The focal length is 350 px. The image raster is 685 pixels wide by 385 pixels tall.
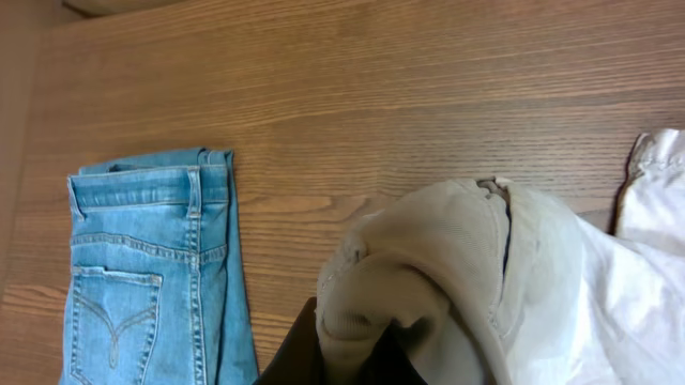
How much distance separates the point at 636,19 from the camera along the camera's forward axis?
0.967ft

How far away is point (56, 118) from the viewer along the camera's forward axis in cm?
49.0

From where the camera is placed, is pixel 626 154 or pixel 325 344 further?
pixel 626 154

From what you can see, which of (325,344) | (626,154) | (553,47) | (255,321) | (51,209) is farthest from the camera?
(51,209)

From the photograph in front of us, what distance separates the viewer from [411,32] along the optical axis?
1.154 ft

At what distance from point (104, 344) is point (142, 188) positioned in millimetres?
177

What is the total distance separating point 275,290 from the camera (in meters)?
0.358

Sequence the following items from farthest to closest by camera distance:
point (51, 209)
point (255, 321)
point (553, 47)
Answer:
point (51, 209) → point (255, 321) → point (553, 47)

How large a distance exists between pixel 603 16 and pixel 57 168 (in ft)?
2.163

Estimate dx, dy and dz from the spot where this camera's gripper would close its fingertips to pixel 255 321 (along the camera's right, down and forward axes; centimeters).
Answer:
(-9.1, 9.9, 26.5)

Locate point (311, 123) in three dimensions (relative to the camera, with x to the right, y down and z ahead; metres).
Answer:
(-0.034, -0.075, 0.371)

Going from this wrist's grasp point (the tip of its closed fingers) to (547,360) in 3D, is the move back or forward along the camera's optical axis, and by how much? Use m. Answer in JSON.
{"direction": "forward", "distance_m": 0.157}

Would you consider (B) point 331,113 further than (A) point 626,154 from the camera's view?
Yes

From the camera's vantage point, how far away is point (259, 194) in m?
0.378

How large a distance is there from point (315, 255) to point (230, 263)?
92mm

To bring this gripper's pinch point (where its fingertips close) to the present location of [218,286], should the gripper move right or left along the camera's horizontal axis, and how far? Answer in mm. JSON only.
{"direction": "left", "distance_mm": 125}

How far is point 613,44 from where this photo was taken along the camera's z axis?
0.297 metres

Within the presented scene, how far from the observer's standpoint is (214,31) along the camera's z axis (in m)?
0.425

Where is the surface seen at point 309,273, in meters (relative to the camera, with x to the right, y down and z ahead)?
(-0.034, 0.080, 0.349)

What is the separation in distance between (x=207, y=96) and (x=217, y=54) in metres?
0.055

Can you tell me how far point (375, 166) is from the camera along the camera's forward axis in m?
0.345

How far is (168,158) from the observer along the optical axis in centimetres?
39.1

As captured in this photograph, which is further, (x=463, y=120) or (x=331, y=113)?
(x=331, y=113)

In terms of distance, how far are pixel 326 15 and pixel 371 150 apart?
16.4 centimetres

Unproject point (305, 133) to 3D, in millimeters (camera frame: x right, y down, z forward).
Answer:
(-41, -65, 372)

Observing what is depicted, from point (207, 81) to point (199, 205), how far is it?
16.7 cm

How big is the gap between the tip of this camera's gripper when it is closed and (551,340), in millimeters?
231
